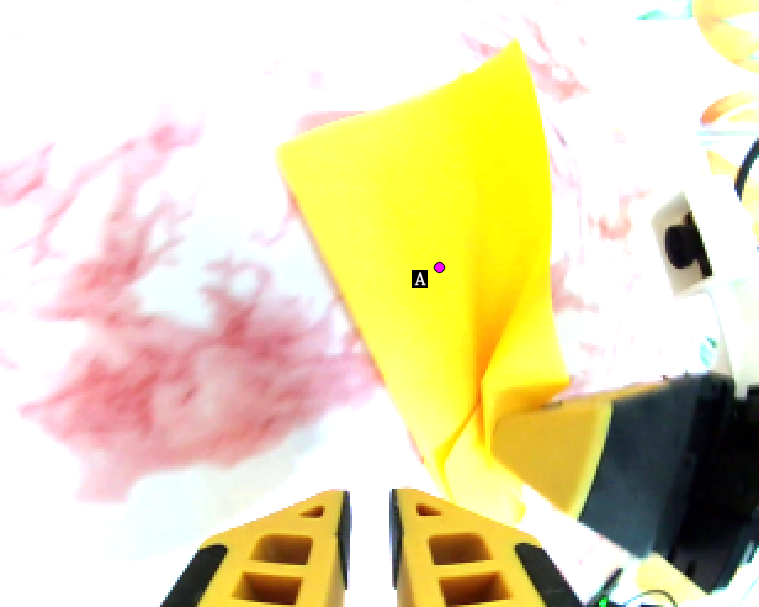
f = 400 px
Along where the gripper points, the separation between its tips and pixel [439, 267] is 5 cm.
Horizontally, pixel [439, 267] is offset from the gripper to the right.
